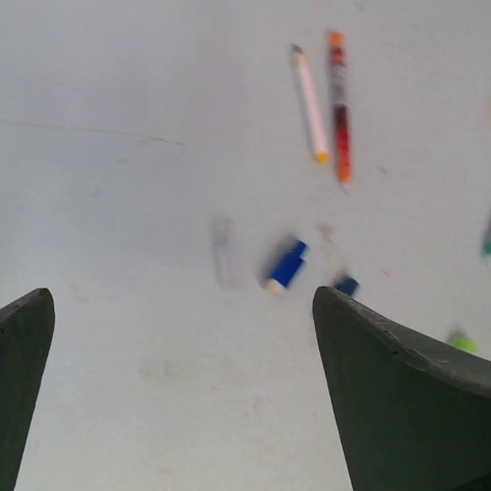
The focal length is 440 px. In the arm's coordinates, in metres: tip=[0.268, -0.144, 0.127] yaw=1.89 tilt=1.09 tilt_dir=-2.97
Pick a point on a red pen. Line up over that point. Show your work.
Red pen: pixel (337, 38)
Where the gripper would land: (133, 312)
Gap right in the picture ≈ 0.147 m
Gap up in the picture ≈ 0.203 m
Picture right, in the arm's axes = (cos(yaw), sin(yaw)) = (cos(1.89), sin(1.89)) = (-0.314, 0.949)
Picture up, in the arm's axes = (-sin(yaw), cos(yaw)) = (-0.949, -0.314)
Move = gap right × picture right + gap up × picture up = 0.147 × (-0.314, 0.949) + 0.203 × (-0.949, -0.314) = (-0.239, 0.076) m
Target = tip + move = (0.268, -0.144) + (-0.239, 0.076) = (0.029, -0.068) m
Length of the move = √((-0.239)² + 0.076²) = 0.251 m
Lined up before the move (within 0.02 m)? 0.251 ≥ 0.02, so no
